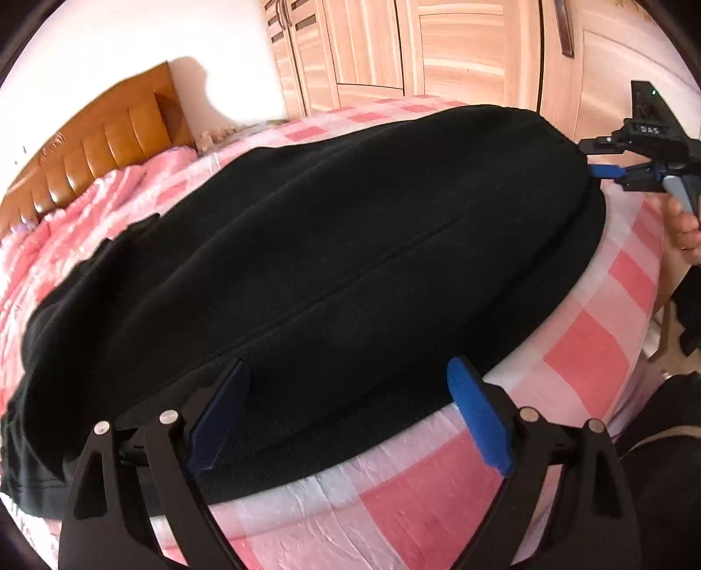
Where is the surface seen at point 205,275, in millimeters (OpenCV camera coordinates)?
(-85, -9, 145)

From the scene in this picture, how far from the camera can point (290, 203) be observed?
159 millimetres

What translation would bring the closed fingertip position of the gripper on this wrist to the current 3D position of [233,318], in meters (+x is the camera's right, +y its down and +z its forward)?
(-0.062, -0.020, 0.005)

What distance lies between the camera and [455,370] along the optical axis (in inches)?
4.09

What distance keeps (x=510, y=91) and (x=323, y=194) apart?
1.699 ft

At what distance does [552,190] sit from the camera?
164mm

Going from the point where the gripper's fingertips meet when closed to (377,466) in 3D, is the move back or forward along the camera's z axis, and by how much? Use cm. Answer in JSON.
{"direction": "back", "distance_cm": 3.3}

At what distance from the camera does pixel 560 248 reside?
0.147 metres

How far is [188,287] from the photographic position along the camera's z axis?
0.143 m

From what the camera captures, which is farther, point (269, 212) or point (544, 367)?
point (269, 212)

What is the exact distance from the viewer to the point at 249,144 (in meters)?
0.392

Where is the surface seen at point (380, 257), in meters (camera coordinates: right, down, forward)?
(0.016, -0.017, 0.141)

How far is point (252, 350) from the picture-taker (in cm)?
12.2

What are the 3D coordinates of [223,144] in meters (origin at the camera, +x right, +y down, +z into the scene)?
(-0.707, -0.816, 1.243)

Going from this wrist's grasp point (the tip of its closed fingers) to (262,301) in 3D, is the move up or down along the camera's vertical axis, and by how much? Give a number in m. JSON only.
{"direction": "up", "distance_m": 0.029}

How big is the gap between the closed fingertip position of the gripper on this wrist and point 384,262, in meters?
0.053

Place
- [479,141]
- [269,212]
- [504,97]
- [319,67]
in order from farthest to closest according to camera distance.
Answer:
[319,67], [504,97], [479,141], [269,212]

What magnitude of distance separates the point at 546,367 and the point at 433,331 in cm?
6.7

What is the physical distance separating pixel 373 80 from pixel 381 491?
96.7 cm

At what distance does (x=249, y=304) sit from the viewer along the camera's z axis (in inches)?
5.42

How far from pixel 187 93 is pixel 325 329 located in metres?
1.813

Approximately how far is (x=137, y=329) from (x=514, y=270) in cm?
23.5

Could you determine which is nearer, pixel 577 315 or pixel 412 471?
pixel 412 471

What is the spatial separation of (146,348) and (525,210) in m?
0.263

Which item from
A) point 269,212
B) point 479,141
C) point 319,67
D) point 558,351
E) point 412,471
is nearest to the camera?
point 412,471

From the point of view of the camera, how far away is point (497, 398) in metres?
0.076

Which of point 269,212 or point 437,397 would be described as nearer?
point 437,397
